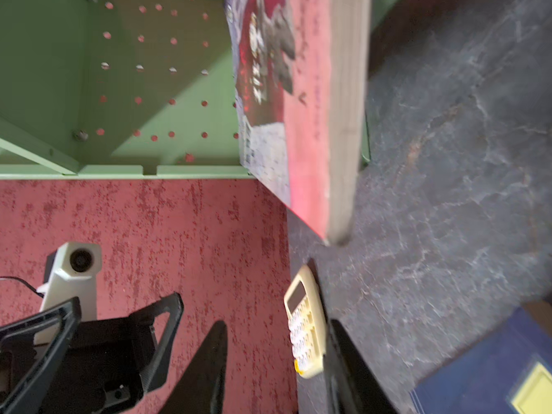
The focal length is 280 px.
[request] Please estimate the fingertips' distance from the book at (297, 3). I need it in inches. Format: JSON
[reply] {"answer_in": 3.9}
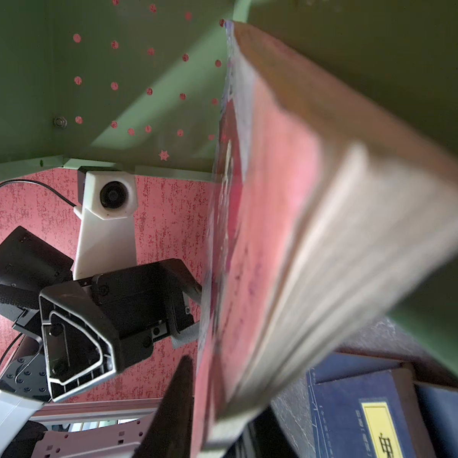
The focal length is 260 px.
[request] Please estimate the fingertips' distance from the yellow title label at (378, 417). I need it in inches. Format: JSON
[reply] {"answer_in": 6.0}
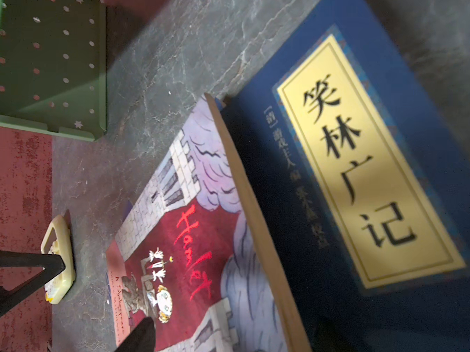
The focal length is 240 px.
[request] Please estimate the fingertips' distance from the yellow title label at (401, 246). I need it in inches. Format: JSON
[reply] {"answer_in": 2.7}
